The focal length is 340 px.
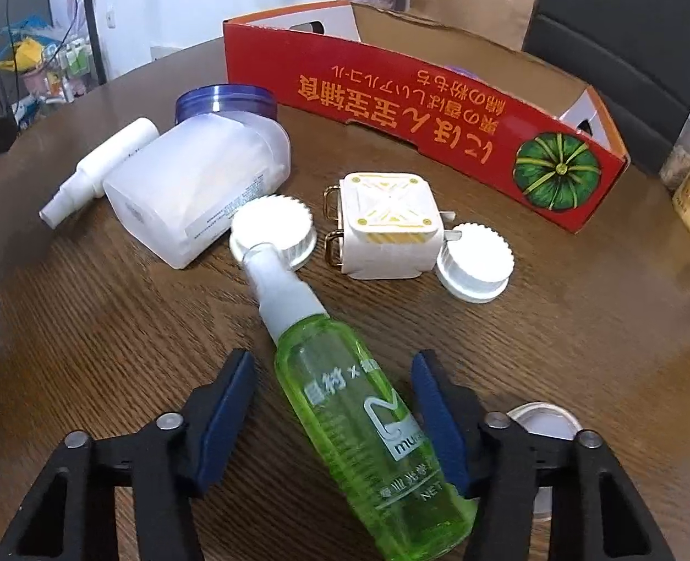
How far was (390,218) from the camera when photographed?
0.137m

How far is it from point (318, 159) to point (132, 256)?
130 millimetres

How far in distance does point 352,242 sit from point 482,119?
4.98 inches

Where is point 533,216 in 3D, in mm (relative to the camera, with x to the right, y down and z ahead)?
(131, -43, 205)

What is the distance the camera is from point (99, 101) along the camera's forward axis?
26.3cm

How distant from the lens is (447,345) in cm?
14.3

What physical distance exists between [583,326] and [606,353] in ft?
0.073

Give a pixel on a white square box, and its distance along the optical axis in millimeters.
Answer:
(388, 224), 136 millimeters

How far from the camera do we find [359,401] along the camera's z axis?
0.095 m

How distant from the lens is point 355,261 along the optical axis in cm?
14.8

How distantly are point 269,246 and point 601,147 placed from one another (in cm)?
19.7

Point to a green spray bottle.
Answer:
[366, 422]

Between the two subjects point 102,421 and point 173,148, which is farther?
point 173,148

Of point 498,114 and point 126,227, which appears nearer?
point 126,227

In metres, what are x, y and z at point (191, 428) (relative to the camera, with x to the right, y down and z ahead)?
(-0.038, 0.037, 0.072)

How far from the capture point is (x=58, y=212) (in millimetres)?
144

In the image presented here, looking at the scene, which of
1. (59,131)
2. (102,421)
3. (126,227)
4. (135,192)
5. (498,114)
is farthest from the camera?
(59,131)

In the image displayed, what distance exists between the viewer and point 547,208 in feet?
0.654

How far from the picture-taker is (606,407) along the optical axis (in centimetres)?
12.7
